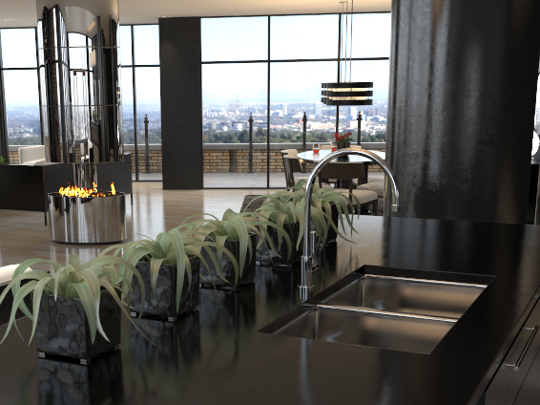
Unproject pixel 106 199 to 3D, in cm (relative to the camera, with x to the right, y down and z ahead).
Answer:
(-176, -4, 902)

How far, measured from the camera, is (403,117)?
4.83 m

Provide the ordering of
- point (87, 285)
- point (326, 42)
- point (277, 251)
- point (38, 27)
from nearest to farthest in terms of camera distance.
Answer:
point (87, 285) → point (277, 251) → point (38, 27) → point (326, 42)

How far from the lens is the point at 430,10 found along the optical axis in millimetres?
4694

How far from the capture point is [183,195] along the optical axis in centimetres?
1336

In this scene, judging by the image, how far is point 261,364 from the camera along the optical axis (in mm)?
1819

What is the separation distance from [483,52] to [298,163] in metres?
5.76

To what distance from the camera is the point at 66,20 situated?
28.7 feet

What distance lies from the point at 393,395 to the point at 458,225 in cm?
213

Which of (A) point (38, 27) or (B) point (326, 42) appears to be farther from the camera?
(B) point (326, 42)

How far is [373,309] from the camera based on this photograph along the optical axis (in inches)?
94.8

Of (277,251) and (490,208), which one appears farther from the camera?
(490,208)

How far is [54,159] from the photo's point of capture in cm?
901

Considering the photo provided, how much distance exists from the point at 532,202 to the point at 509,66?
534cm

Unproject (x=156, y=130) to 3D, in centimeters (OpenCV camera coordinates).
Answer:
(-204, -129, 1526)

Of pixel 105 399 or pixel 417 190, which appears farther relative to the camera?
pixel 417 190

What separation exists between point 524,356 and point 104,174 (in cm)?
984

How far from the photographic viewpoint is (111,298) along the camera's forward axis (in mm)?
1884

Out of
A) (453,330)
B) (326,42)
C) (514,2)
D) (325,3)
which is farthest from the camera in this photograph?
(326,42)

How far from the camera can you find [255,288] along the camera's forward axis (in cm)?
252

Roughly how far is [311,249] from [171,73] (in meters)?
11.7

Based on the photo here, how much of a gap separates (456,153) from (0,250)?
18.4 ft

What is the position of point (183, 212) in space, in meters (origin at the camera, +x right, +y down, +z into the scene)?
(-1.18, 0.14, 11.50)
